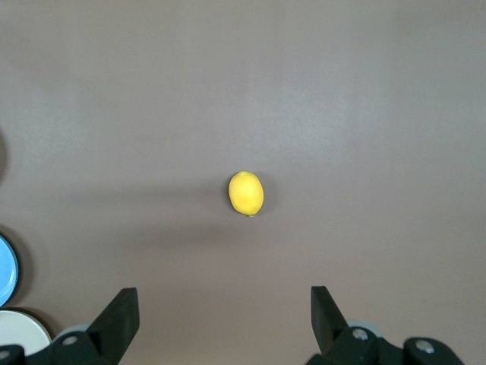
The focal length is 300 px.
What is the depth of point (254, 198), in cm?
55.2
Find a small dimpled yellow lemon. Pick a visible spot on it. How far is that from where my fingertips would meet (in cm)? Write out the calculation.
Where the fingertips would meet: at (225, 290), depth ≈ 16.4 cm
Small dimpled yellow lemon: at (246, 192), depth ≈ 54.8 cm
Ahead = object depth - fingertip depth = 54.8 - 16.4 = 38.4 cm
Right of the fingertips ≈ 1.4 cm
Down from the fingertips ≈ -4.3 cm
Total distance = √(ahead² + right² + down²) = √(38.4² + 1.4² + (-4.3)²) = 38.7 cm
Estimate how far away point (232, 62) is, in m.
0.557
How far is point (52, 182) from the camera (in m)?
0.585
